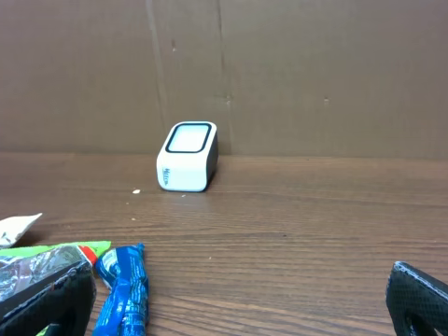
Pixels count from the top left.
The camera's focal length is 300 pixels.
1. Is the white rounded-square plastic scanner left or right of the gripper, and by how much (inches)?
3.5 inches to the left.
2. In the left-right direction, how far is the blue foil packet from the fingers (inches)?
3.9 inches to the left.
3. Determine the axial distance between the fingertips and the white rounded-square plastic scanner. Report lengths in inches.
16.0 inches.
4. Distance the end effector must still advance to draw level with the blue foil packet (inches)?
4.1 inches.
